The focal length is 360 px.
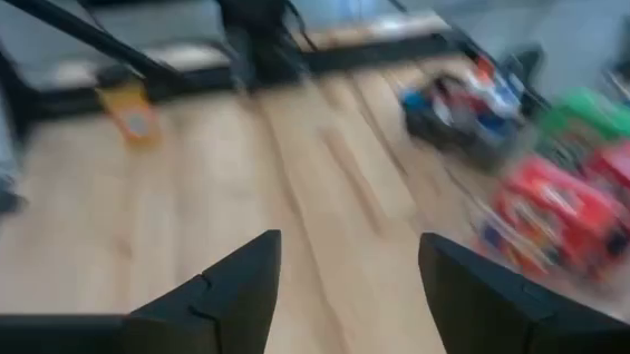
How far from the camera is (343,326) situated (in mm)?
326

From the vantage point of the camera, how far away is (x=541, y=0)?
3109 mm

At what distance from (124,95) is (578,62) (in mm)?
2869

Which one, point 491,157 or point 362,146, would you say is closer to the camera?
point 491,157

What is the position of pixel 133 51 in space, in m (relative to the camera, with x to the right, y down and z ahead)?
(-0.255, -0.176, 0.515)

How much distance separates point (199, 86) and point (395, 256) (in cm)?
40.4

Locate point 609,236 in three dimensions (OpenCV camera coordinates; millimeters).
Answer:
(254, 51, 301)

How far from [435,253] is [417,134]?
425 millimetres

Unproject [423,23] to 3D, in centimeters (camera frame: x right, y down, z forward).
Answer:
(22.1, -31.2, 73.2)

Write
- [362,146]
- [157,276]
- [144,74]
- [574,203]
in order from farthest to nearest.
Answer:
[144,74] → [362,146] → [157,276] → [574,203]

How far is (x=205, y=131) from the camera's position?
52.4 centimetres

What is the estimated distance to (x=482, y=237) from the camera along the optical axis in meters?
0.335

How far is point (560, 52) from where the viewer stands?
2483mm

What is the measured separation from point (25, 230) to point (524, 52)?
2.433 ft

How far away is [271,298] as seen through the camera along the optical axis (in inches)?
3.63

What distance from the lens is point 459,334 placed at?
8.0cm

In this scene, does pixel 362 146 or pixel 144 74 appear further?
pixel 144 74

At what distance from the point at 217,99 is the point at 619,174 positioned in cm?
51.1

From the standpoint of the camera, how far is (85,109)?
55.0 centimetres

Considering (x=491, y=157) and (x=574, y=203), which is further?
(x=491, y=157)

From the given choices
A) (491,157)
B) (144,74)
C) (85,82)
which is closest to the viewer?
(491,157)

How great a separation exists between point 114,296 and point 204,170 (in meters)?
0.178

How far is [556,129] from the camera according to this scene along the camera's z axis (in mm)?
364
